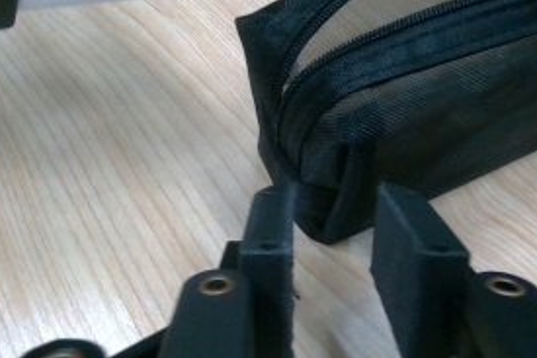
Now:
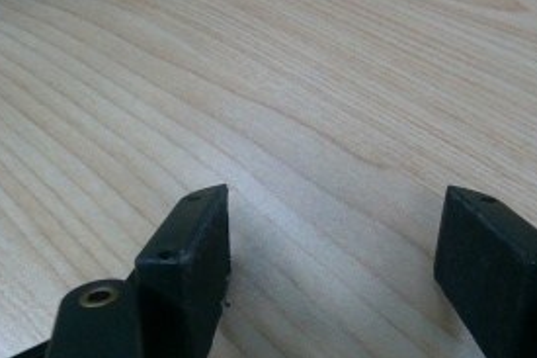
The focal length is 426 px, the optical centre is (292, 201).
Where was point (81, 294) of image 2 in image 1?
on the gripper
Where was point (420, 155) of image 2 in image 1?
out of view
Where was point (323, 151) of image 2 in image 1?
out of view
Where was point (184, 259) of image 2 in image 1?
on the gripper
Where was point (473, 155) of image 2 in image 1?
out of view
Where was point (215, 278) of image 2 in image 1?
on the gripper
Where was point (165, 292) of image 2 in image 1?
on the gripper
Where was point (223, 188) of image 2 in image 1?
on the gripper
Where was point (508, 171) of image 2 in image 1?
out of view
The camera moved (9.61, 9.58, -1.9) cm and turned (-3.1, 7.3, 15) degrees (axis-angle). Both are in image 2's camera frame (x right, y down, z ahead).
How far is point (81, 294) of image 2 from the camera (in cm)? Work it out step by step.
In image 1: it moves with the camera, so can't triangulate
Estimated depth ~ 6.6 cm
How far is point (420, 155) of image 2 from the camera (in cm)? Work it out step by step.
In image 1: out of view, so can't triangulate
Estimated depth ~ 12.5 cm
